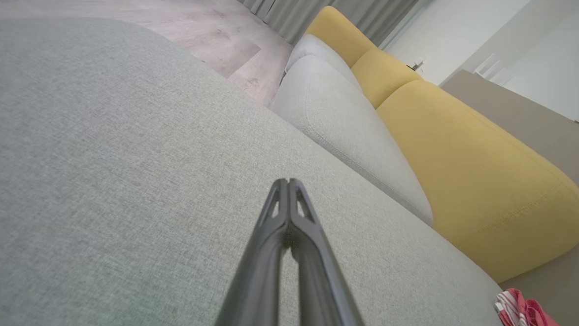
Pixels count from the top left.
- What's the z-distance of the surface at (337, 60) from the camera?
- 78.3 inches from the camera.
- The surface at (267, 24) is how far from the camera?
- That's 127.5 inches.
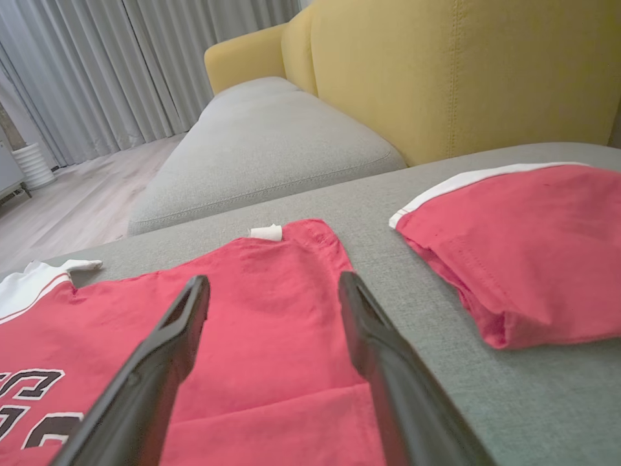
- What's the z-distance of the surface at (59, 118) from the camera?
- 122.4 inches from the camera.
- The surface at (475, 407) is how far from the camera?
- That's 6.0 inches.
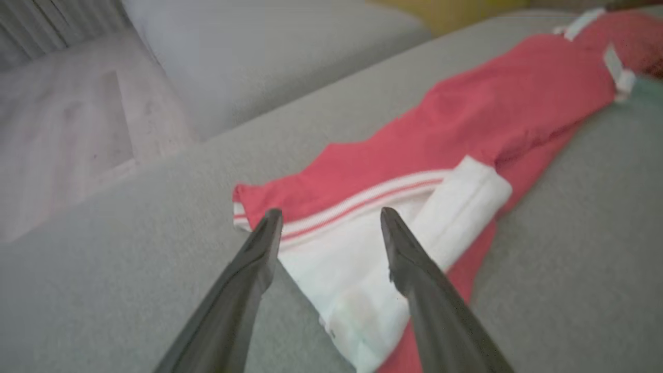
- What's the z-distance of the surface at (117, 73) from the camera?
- 61.6 inches from the camera.
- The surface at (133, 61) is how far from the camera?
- That's 65.9 inches.
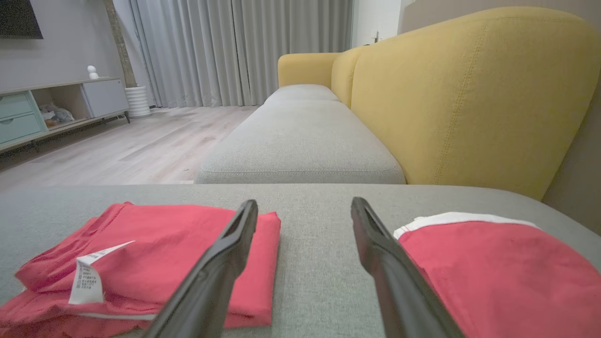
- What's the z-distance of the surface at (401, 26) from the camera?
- 57.5 inches from the camera.
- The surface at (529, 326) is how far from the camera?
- That's 6.1 inches.
